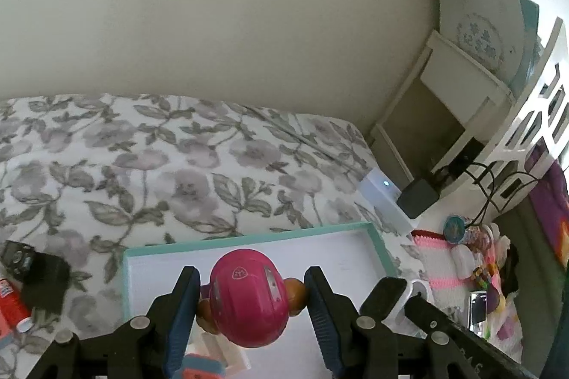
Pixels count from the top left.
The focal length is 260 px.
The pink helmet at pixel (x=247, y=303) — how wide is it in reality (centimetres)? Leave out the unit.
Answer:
3.1
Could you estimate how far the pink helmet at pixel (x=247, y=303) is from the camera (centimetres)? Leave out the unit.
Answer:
9.1
